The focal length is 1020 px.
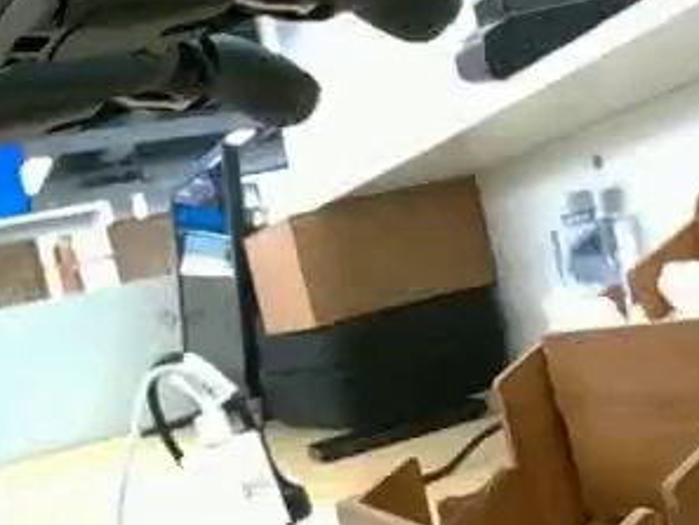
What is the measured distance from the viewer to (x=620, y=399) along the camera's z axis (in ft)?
0.749

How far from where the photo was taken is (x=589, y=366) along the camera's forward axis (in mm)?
236

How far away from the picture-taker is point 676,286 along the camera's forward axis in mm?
253

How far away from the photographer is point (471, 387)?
0.999 m

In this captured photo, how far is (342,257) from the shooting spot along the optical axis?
38.70 inches

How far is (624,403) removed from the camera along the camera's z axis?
0.228 metres

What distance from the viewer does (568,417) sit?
0.247 meters
